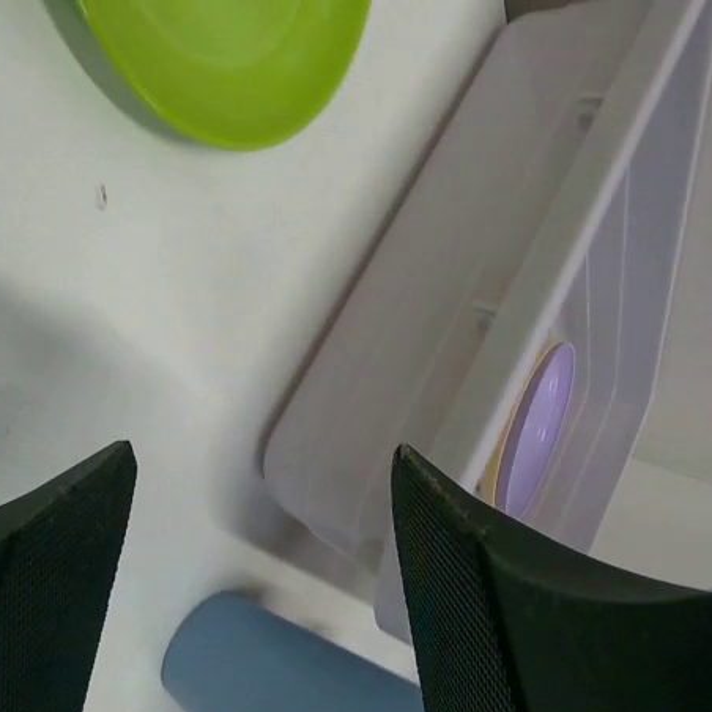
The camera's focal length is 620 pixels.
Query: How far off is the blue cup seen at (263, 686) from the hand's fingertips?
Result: The blue cup seen at (263, 686) sits 6.8 inches from the gripper's fingertips.
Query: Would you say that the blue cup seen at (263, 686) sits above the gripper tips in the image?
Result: No.
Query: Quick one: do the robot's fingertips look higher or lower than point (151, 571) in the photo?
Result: The robot's fingertips are higher in the photo.
